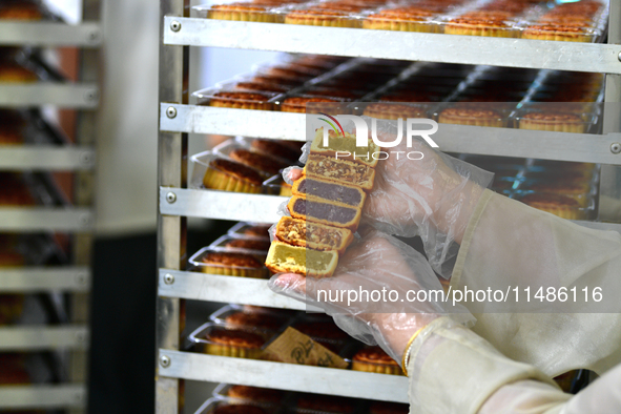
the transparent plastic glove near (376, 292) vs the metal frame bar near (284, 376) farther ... The metal frame bar.
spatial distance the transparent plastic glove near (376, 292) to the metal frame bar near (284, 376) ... 7.8 in.
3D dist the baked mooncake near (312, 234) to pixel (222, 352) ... 9.3 in.
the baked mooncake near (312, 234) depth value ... 29.7 in.
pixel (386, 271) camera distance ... 29.9 in.
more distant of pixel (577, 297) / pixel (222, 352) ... Pixel (222, 352).
